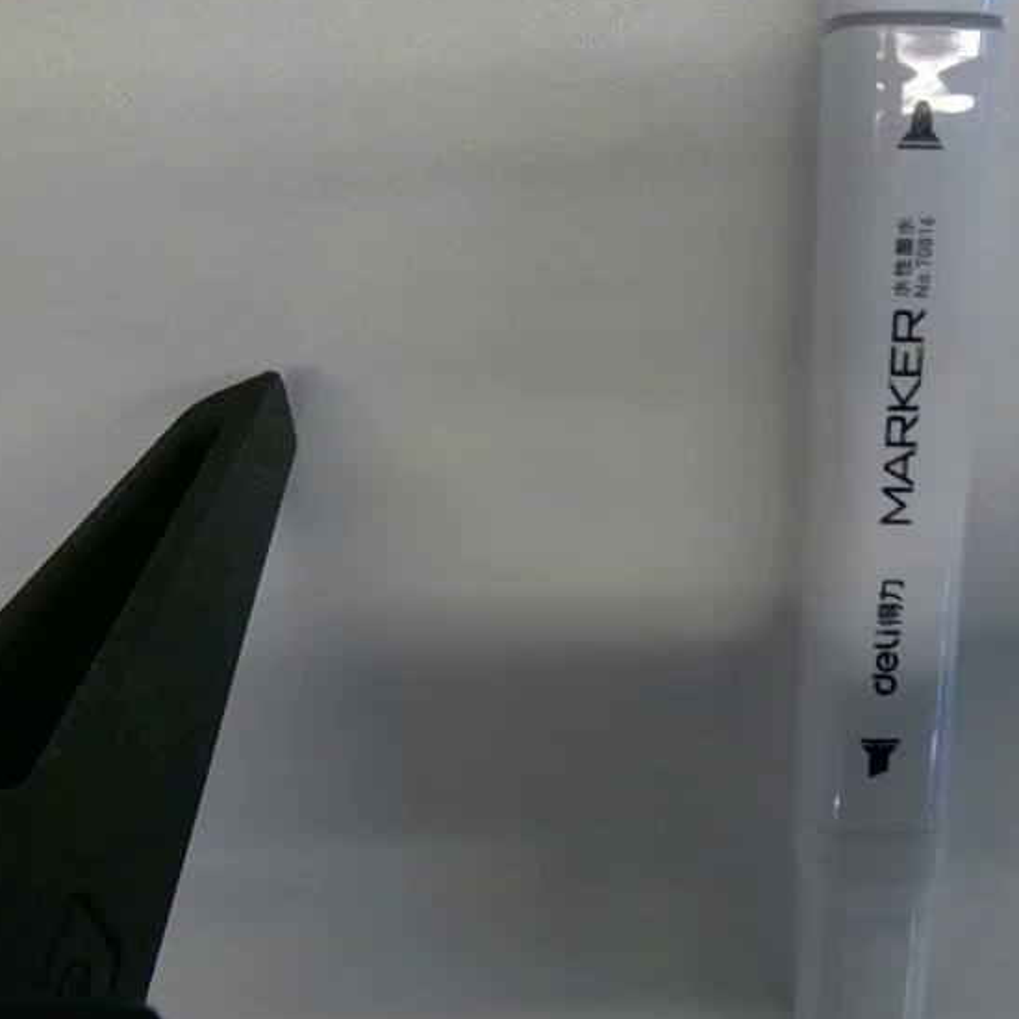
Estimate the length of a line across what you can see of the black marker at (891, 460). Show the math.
True size ≈ 1.6 cm
Edges: (807, 457), (972, 463)
Size in pixels = √((972 - 807)² + (463 - 457)²) = 165 px
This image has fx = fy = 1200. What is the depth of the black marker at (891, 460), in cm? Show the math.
Distance = focal length · true size / size in pixels = 1200 · 1.6 / 165 = 11.6 cm
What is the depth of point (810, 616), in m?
0.121
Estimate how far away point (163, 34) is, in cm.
11.9
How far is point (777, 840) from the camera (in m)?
0.134
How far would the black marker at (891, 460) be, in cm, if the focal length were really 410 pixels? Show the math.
Distance = focal length · true size / size in pixels = 410 · 1.6 / 165 = 4.0 cm
